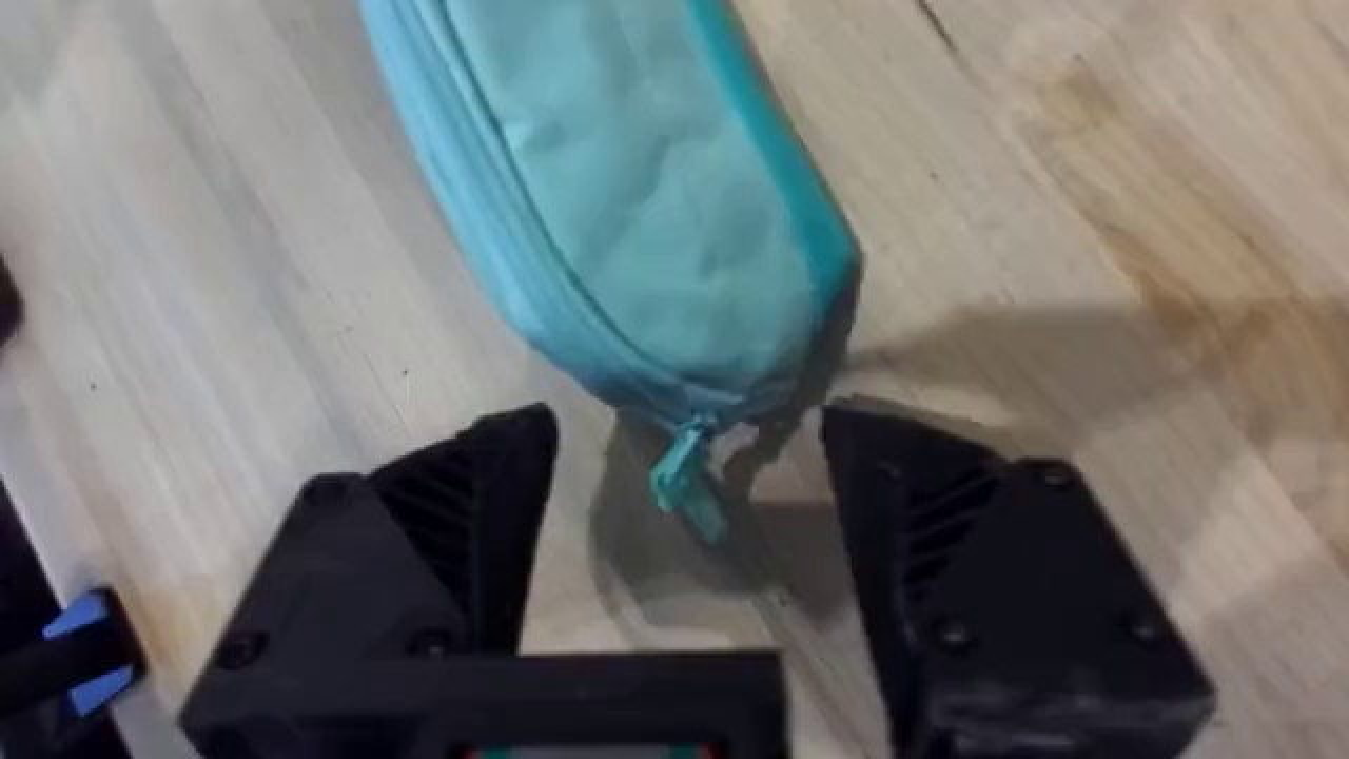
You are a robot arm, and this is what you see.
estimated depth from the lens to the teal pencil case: 164 millimetres.
